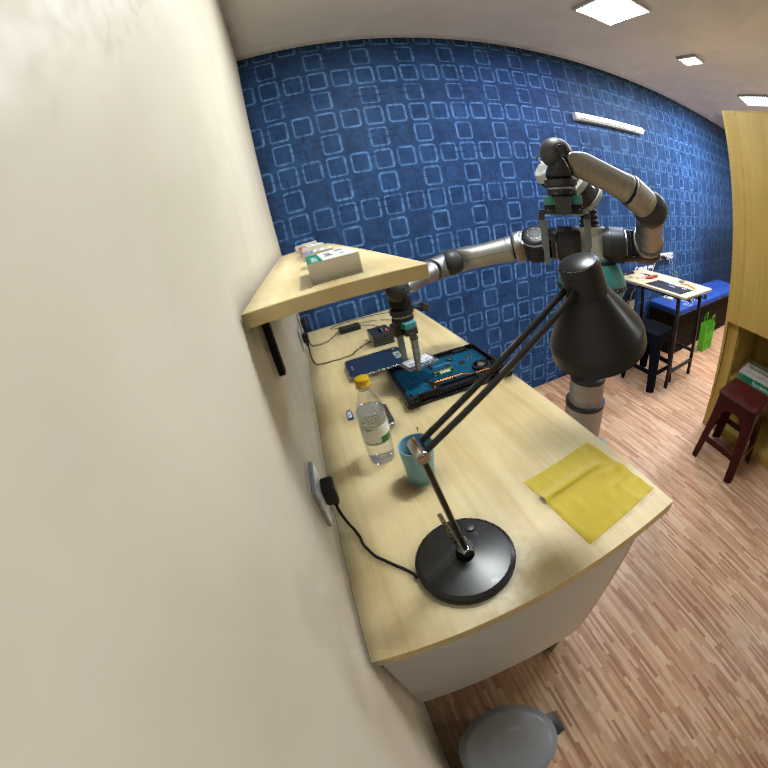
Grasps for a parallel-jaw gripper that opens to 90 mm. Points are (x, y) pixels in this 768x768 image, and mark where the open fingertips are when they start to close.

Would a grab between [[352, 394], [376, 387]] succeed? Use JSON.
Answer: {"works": true}

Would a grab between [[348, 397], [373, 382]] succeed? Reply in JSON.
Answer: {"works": true}

